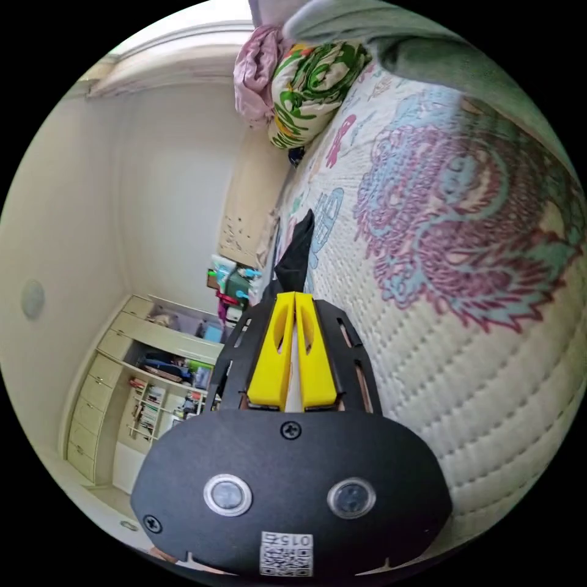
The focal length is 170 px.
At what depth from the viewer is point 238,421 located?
0.147 ft

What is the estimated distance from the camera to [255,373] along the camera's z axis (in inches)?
2.64

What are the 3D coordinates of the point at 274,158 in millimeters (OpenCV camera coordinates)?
(-230, -1711, 1683)

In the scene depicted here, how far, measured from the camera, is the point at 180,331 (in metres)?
3.34

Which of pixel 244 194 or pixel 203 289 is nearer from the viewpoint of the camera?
pixel 244 194

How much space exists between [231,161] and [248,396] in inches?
103.05

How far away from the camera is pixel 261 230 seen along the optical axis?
2.25 m

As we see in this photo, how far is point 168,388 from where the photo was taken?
8.318 ft

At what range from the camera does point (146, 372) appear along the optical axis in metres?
2.31

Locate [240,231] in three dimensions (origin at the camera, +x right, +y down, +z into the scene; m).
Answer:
(-0.761, -0.967, 2.295)

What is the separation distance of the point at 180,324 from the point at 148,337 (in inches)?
31.06

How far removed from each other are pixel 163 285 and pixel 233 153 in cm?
276.3

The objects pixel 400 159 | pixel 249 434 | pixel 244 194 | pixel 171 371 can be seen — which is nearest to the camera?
pixel 249 434

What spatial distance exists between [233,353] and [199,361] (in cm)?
343.9

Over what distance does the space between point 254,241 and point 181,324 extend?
8.536 feet

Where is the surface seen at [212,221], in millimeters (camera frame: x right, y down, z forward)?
(-1210, -1159, 2255)

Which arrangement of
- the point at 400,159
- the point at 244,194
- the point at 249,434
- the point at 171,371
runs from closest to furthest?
the point at 249,434, the point at 400,159, the point at 244,194, the point at 171,371

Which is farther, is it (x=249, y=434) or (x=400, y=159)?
(x=400, y=159)

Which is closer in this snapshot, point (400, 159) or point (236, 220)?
point (400, 159)

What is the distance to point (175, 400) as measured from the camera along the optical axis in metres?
2.64

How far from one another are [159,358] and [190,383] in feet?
2.75

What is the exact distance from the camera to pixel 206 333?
11.105 feet

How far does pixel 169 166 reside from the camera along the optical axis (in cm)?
165.1
